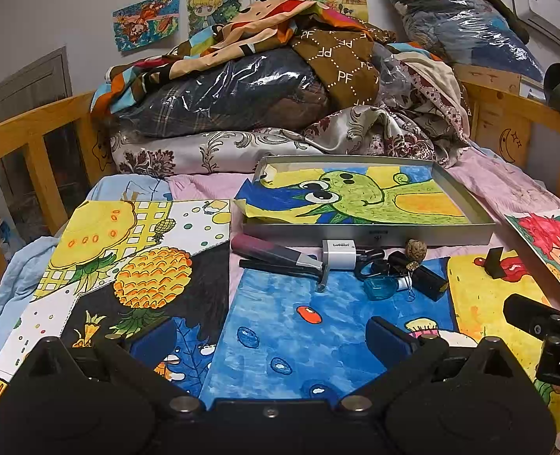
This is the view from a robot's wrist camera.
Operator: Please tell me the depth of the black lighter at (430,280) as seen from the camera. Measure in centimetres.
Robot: 29
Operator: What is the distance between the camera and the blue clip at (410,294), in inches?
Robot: 11
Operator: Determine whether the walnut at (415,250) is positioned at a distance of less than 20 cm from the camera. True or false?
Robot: false
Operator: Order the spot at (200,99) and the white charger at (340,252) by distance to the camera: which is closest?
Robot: white charger at (340,252)
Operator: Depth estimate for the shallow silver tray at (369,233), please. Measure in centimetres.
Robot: 36
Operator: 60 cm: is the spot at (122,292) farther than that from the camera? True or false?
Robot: false
